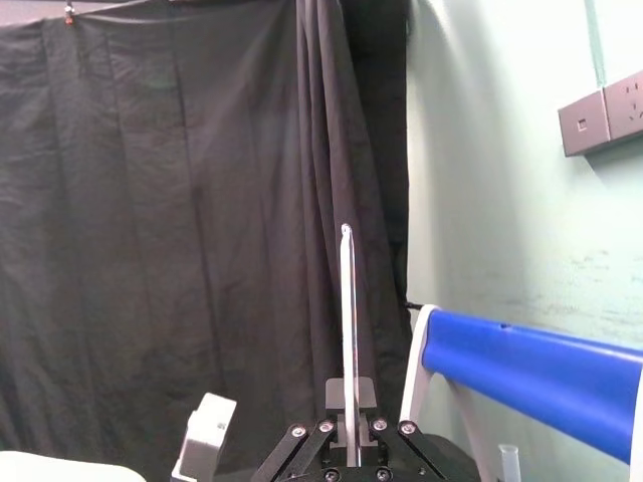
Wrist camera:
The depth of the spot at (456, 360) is 16.8 inches.
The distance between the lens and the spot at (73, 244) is 44.8 inches.
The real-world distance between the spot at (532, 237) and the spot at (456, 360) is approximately 20.4 inches.
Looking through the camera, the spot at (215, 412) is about 10.6 inches away.
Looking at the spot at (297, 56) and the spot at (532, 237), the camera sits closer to the spot at (532, 237).
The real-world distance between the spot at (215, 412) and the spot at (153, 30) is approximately 49.0 inches.
